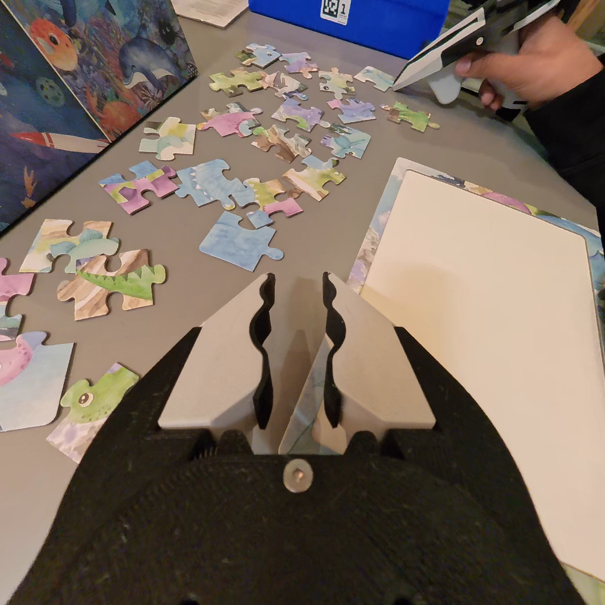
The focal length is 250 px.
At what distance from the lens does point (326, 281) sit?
0.129m

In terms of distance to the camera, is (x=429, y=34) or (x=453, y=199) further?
(x=429, y=34)

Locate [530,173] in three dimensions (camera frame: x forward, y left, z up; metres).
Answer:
(0.289, -0.259, 0.146)

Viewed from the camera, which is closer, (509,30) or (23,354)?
(23,354)

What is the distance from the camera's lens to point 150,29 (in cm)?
23.9

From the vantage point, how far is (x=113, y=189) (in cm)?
20.9

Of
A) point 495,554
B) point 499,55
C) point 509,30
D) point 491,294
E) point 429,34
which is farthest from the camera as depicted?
point 429,34

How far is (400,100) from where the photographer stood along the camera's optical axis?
32.7 centimetres

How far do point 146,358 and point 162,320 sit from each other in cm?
2.5

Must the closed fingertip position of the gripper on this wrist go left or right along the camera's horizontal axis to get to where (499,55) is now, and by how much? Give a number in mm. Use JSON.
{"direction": "right", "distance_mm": 209}

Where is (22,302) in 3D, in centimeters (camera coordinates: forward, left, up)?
(16.2, 17.9, 0.0)

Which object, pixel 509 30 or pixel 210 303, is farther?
pixel 509 30

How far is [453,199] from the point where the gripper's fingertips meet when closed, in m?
0.203

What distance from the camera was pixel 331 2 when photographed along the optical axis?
35.2 cm

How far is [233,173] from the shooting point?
0.772ft

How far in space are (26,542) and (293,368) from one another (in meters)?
0.145

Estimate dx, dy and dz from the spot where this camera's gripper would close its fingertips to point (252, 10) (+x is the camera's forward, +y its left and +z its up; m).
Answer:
(0.234, 0.076, 0.430)

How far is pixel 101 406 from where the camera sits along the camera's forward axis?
0.465 feet

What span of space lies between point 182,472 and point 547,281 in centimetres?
29.5

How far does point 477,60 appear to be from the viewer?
0.278 meters

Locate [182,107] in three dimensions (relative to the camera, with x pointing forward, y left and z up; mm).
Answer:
(268, 126, 206)

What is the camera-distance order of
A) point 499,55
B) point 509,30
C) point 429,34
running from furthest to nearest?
point 429,34 → point 499,55 → point 509,30

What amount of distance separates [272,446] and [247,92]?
1.193ft

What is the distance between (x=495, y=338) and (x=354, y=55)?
42.9cm

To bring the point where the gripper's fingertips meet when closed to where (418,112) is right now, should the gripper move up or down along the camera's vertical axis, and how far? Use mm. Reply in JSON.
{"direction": "up", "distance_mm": 222}

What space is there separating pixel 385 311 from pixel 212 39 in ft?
1.400

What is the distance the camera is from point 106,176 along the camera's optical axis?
0.706 feet
